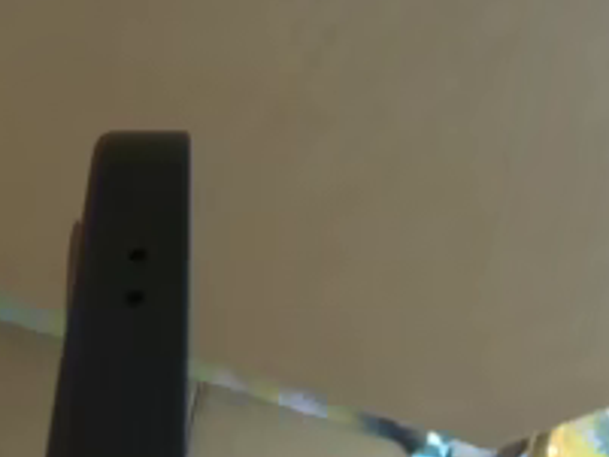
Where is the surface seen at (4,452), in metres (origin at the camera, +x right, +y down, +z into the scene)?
(-0.298, 0.224, 0.942)

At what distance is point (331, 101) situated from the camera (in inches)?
23.24

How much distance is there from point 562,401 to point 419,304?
0.215 metres

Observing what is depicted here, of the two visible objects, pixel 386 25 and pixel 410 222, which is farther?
pixel 410 222

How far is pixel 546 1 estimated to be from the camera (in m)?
0.503

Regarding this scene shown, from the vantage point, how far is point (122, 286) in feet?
0.323

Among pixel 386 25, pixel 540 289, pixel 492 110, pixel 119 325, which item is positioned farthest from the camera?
pixel 540 289

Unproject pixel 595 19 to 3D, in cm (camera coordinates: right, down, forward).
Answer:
(13.1, -9.6, 51.0)

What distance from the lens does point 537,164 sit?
617 mm

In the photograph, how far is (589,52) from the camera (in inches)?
20.82

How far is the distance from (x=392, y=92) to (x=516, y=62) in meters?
0.068

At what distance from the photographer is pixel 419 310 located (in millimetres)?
818

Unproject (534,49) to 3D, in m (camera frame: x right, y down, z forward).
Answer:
(0.109, -0.087, 0.531)

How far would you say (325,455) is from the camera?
107.8cm

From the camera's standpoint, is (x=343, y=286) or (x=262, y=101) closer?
(x=262, y=101)

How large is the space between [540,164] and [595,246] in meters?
0.102

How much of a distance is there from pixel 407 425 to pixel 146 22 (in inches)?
25.73

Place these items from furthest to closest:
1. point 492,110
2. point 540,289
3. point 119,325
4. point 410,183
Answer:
1. point 540,289
2. point 410,183
3. point 492,110
4. point 119,325

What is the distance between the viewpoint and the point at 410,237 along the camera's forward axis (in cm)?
71.5

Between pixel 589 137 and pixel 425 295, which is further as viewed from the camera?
pixel 425 295

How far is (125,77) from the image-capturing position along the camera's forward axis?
59.3 cm

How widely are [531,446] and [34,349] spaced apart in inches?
22.96

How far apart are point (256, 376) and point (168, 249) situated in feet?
3.076
